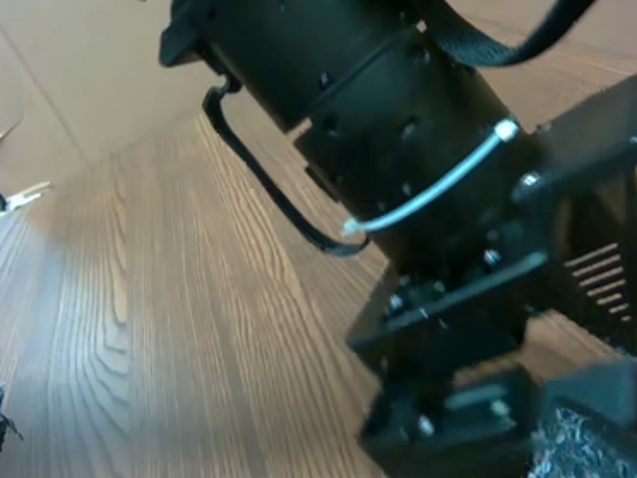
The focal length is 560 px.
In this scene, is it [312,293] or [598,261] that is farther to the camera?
[312,293]

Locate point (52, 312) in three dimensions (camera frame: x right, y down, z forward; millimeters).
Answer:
(-282, 78, 568)

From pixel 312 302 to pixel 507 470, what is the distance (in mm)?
305

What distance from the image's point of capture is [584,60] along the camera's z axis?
58.0cm

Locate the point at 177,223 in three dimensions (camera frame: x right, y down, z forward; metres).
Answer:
(-0.161, -0.018, 0.621)

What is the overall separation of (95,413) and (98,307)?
0.145 metres

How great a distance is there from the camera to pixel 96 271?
0.602 metres

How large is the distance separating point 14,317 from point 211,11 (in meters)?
0.553

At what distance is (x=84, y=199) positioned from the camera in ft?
2.578

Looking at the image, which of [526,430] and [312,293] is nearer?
[526,430]

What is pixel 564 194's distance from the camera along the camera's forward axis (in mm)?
143

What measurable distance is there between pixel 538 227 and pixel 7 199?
93.3 cm

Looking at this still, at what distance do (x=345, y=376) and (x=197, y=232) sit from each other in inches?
11.10

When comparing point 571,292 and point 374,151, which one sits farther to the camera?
point 374,151

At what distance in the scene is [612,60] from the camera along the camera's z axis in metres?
0.561

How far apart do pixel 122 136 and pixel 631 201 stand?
32.09 inches

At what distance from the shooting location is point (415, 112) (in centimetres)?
14.9

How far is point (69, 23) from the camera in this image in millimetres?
784

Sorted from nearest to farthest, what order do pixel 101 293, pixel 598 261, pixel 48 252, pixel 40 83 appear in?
pixel 598 261, pixel 101 293, pixel 48 252, pixel 40 83

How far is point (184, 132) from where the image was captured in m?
0.841

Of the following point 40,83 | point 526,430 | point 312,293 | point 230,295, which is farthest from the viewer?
point 40,83

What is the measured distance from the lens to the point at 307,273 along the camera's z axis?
1.536 ft

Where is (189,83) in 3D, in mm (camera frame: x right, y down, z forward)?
(-209, -252, 875)
